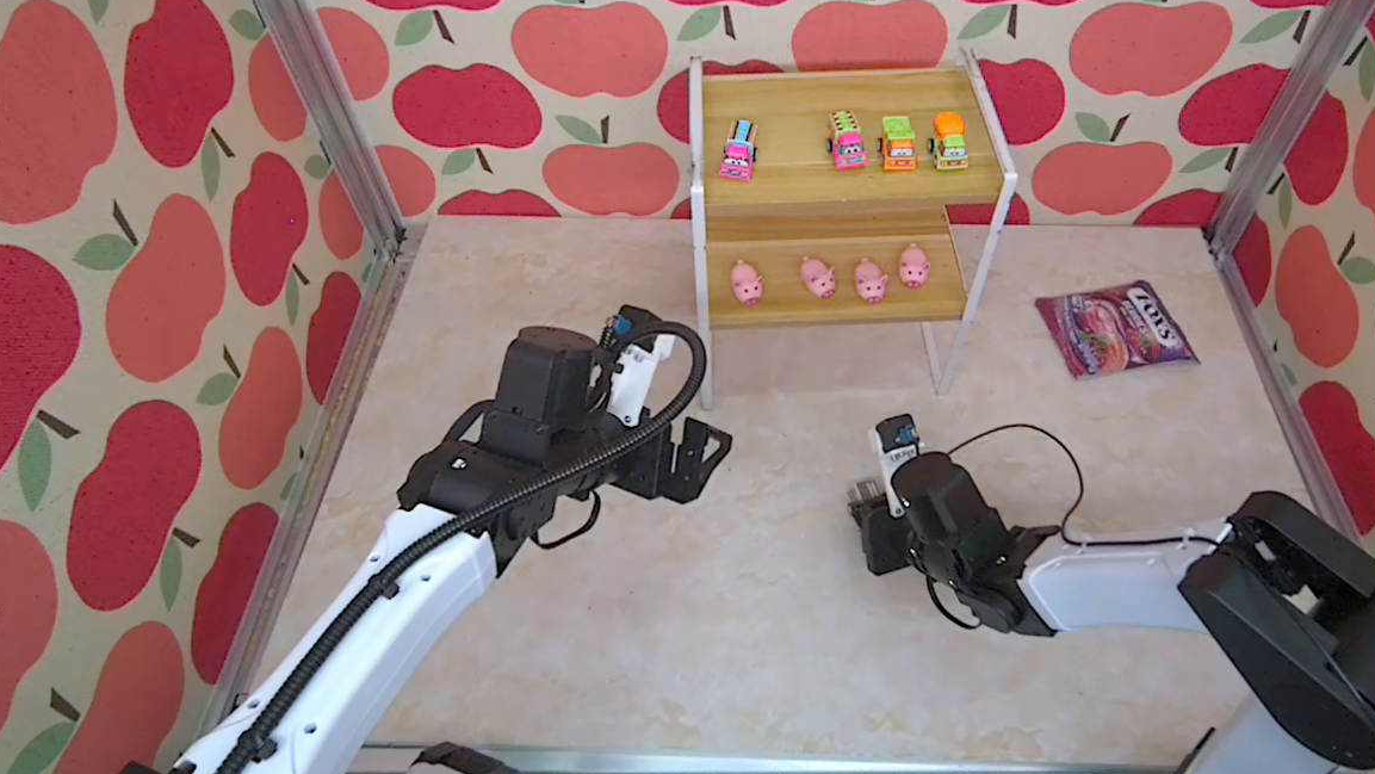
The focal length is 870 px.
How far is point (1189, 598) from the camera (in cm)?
50.0
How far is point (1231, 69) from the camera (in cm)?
107.5
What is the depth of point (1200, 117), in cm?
113.0
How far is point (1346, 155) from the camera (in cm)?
101.4
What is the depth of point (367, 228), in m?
1.242
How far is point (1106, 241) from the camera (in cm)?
122.6
